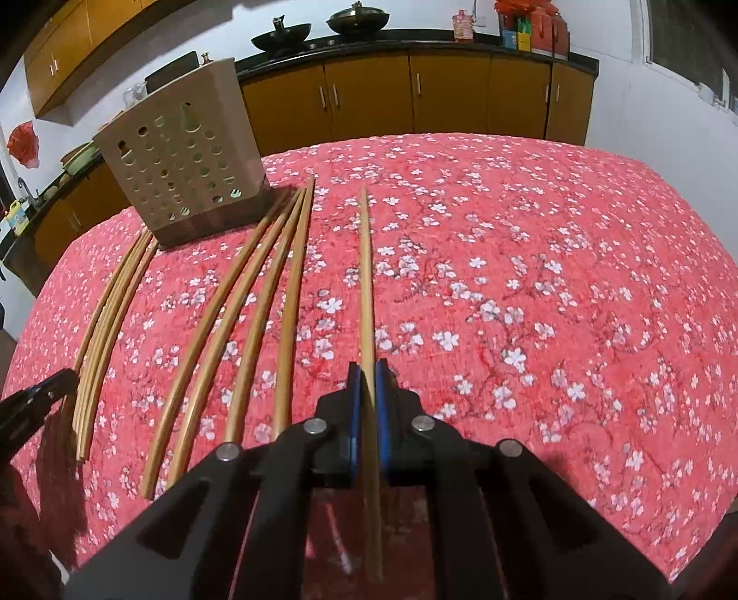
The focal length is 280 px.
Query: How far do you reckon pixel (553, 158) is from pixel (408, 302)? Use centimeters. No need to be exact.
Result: 30
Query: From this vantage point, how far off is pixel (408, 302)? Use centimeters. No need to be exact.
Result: 15
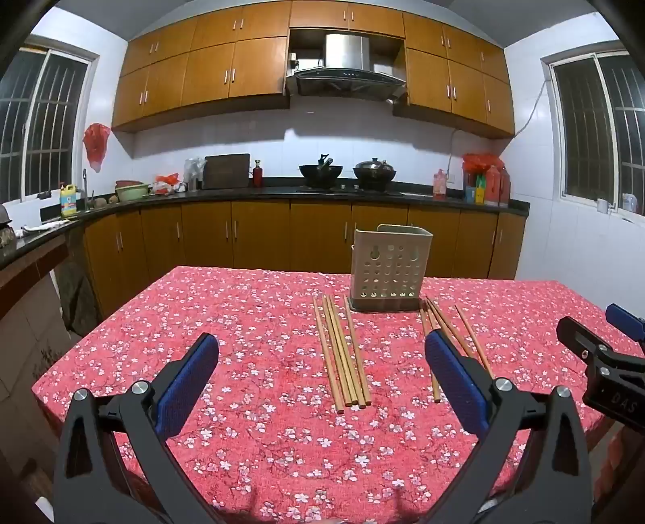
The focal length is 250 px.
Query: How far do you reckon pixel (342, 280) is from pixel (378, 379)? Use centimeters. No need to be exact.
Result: 30
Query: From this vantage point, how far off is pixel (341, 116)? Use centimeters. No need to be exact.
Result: 182
